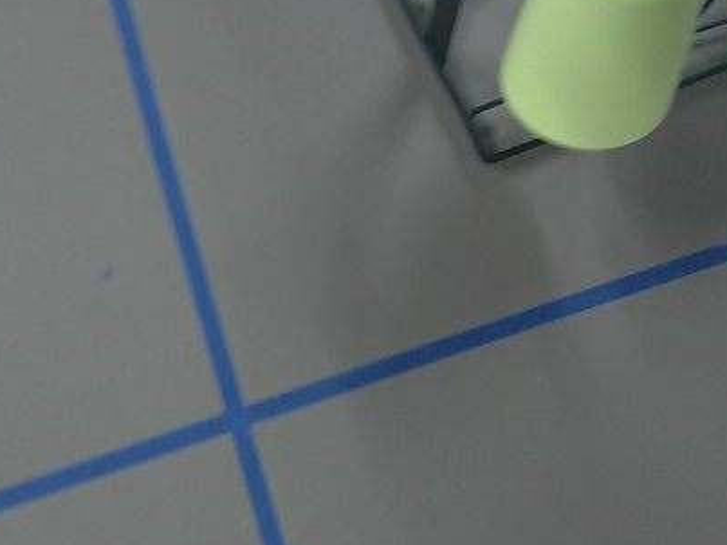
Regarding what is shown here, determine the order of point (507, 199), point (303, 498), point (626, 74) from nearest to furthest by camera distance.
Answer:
point (626, 74)
point (303, 498)
point (507, 199)

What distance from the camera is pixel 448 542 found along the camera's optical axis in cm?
41.9

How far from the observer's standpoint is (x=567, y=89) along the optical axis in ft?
1.09

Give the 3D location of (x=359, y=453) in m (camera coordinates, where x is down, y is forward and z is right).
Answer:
(0.091, 0.425, -0.002)

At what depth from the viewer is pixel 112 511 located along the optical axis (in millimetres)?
417

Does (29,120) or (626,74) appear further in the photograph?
(29,120)

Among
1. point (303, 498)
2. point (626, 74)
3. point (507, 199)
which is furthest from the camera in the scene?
point (507, 199)

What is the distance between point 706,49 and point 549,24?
192 mm

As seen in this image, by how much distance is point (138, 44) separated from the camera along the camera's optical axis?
458 millimetres

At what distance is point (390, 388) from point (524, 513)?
0.295 ft

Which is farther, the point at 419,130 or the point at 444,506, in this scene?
the point at 419,130

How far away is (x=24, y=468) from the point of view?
41.9cm

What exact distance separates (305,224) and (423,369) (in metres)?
0.10

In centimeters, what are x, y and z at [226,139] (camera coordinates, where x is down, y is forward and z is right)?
(-7.2, 45.0, -7.4)

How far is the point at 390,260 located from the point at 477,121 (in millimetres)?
90

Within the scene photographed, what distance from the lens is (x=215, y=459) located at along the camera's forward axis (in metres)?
0.42

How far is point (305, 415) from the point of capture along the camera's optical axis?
427 millimetres

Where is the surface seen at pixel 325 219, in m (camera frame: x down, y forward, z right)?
(-0.028, 0.444, -0.020)

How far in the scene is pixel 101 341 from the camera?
1.412ft

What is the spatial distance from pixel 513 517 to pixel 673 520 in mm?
80

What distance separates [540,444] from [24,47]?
0.35 m

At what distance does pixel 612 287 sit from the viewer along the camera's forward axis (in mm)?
442
